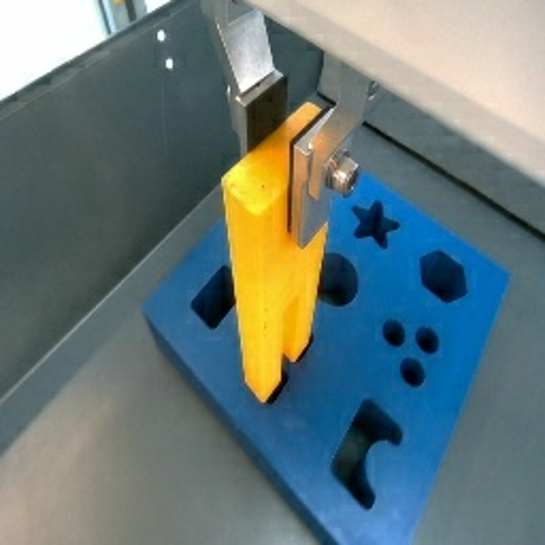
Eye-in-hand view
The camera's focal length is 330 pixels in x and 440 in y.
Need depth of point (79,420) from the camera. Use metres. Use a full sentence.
The distance from the camera to point (79,420) is 0.278 metres.
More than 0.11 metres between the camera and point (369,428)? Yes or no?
Yes
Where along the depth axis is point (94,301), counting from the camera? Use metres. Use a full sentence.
The estimated depth of point (94,301) from the camera is 0.325 metres.
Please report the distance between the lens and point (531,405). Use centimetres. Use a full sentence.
The depth of point (531,405) is 29.1 centimetres.
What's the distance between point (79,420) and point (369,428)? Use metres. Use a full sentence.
The Euclidean distance from point (79,420) to point (369,428) measures 0.240 metres.
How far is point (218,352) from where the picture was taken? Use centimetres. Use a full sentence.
Along the camera's viewing axis, point (218,352) is 25.5 centimetres out.
